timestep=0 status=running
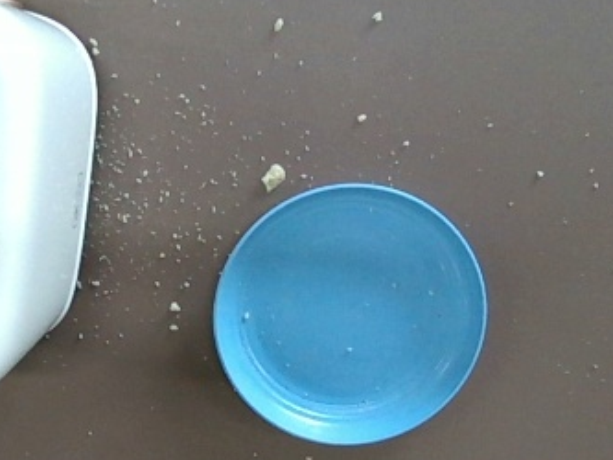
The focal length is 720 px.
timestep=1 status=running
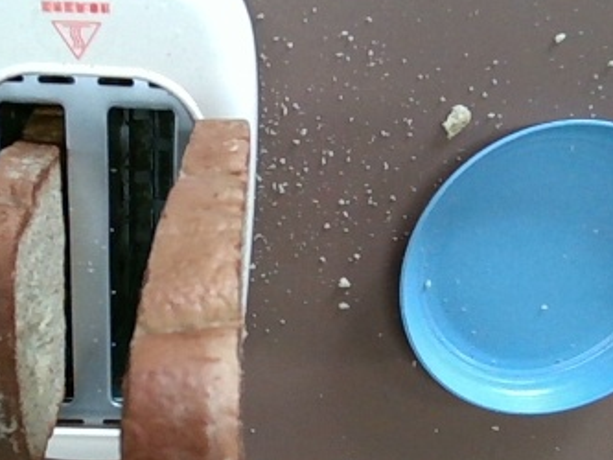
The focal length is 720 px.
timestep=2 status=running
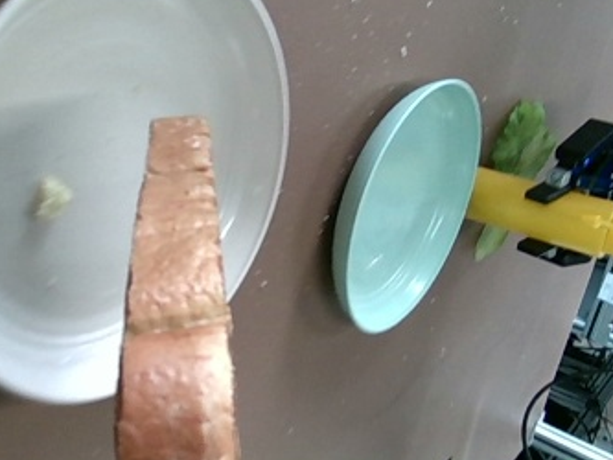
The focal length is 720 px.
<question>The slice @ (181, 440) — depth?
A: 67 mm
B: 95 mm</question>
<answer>B</answer>
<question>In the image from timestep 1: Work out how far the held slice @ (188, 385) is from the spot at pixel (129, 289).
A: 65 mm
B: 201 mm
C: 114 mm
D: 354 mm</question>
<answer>B</answer>
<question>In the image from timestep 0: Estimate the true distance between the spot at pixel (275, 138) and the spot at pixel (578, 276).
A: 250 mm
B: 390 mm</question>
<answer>A</answer>
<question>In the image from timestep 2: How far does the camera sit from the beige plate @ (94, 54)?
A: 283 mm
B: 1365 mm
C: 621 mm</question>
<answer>A</answer>
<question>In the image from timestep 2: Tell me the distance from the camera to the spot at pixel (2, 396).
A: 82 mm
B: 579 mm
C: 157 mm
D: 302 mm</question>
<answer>D</answer>
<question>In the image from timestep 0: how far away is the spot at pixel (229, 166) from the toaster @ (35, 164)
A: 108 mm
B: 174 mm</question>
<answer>B</answer>
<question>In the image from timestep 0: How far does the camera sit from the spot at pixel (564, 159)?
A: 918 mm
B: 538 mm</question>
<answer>B</answer>
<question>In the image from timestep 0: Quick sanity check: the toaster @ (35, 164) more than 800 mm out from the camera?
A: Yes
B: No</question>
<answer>B</answer>
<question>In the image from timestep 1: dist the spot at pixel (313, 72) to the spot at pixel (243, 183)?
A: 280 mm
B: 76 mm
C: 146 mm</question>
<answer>A</answer>
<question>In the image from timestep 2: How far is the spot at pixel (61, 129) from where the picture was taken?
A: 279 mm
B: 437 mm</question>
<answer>A</answer>
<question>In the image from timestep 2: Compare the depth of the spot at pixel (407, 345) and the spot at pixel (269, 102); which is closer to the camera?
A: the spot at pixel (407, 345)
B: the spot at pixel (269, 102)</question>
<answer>B</answer>
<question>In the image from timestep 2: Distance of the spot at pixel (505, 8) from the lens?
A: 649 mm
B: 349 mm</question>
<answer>A</answer>
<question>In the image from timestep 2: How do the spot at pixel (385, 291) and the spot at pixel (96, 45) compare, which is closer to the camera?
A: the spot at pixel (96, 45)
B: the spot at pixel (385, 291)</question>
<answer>A</answer>
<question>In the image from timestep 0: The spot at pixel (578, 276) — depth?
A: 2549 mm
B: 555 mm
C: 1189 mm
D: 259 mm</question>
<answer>B</answer>
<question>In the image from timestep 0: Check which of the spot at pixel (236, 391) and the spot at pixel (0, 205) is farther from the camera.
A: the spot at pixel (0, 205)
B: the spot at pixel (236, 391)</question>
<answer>B</answer>
